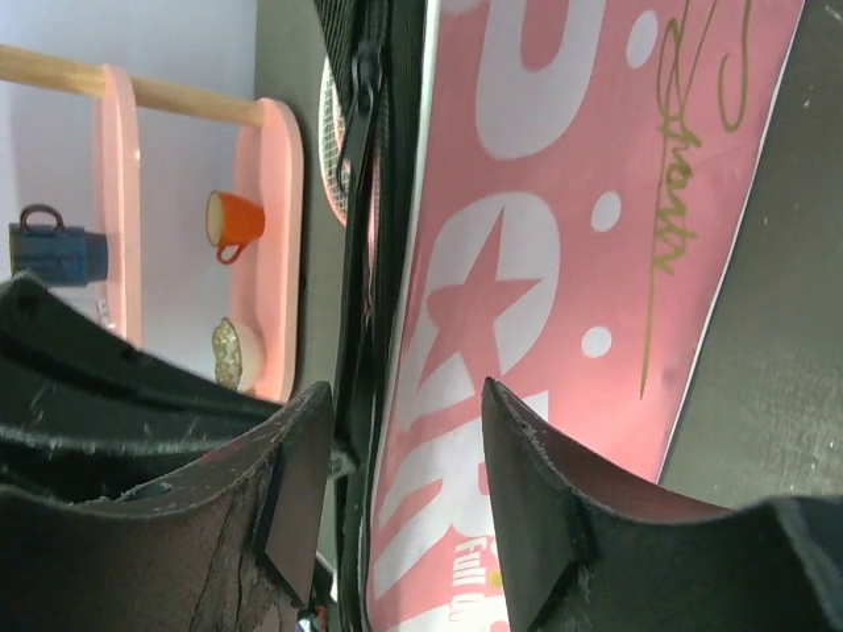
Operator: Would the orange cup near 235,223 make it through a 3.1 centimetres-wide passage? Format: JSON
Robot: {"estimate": false}
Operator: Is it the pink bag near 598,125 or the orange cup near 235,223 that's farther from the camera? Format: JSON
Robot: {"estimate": "orange cup"}
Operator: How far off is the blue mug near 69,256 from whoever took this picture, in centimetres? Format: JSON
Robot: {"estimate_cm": 51.4}
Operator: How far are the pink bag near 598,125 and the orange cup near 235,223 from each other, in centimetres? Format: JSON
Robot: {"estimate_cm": 50.5}
